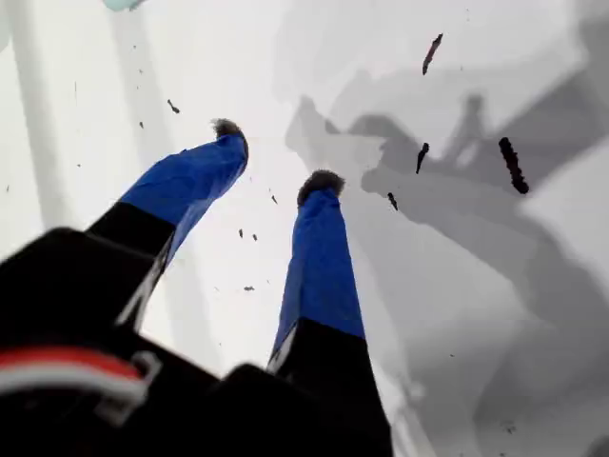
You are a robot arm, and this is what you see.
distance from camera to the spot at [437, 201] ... 148 millimeters
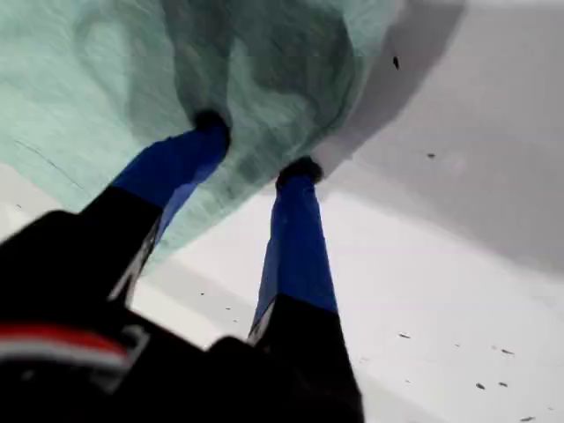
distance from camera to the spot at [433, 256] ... 161 millimeters
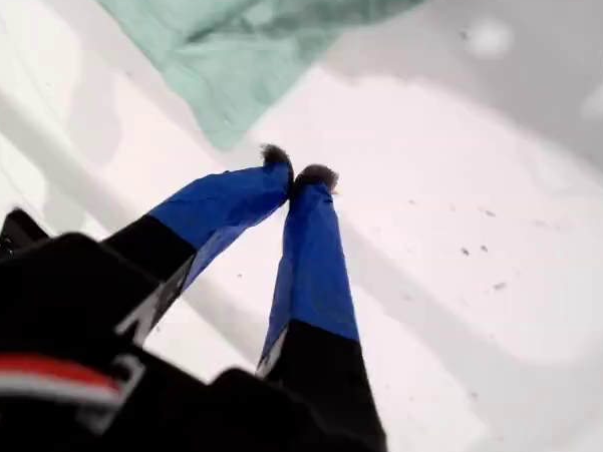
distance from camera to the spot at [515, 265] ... 245 millimeters
